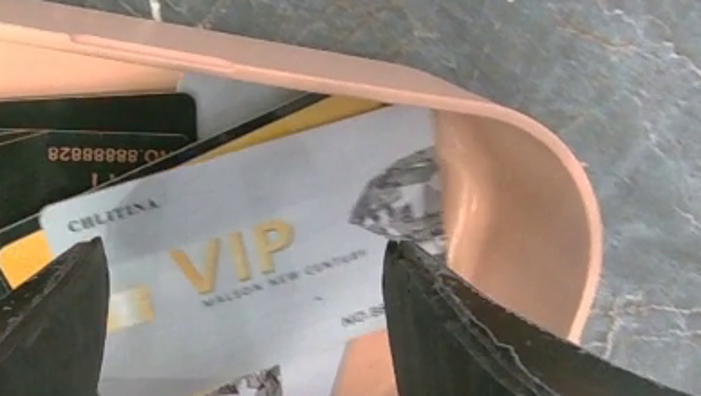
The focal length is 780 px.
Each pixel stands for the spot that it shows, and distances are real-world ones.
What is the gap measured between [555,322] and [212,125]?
0.079m

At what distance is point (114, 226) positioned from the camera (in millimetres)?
156

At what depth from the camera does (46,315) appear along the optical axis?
0.102 metres

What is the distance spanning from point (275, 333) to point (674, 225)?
0.383 feet

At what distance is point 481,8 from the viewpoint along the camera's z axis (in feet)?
0.592

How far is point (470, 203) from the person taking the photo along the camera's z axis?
0.184 meters

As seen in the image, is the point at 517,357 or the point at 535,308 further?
the point at 535,308

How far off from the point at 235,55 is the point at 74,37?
29 mm

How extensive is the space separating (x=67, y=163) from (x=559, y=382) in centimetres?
10.5

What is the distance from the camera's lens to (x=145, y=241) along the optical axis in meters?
0.160

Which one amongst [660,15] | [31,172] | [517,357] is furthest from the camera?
[660,15]

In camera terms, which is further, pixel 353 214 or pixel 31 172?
pixel 353 214

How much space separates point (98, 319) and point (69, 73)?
0.049 meters

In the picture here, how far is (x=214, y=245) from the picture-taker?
16.6cm

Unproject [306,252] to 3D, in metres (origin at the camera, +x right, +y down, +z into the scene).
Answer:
(-0.010, 0.012, 0.174)

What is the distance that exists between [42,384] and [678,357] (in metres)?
0.200

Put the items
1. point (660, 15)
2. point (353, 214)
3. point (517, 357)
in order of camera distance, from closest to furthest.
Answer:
point (517, 357) < point (353, 214) < point (660, 15)

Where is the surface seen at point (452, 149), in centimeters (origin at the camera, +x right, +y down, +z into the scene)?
(2.2, -1.1, 17.9)

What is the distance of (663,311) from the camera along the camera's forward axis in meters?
0.235

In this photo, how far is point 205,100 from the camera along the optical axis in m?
0.158

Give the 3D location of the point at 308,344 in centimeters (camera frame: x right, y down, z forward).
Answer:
(-1.0, 3.4, 18.3)

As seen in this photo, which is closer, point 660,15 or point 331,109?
point 331,109

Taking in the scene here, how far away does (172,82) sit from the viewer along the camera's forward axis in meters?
0.156
